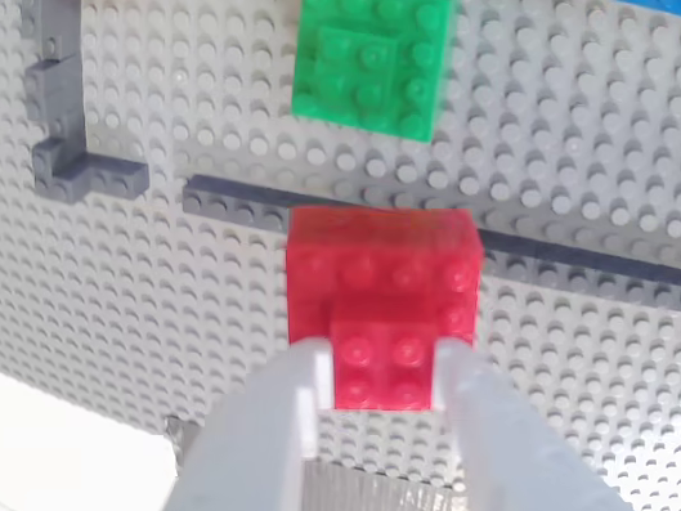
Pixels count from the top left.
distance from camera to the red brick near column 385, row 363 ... 12 cm
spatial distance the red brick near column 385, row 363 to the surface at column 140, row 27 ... 13 cm
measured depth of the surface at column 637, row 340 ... 19 cm
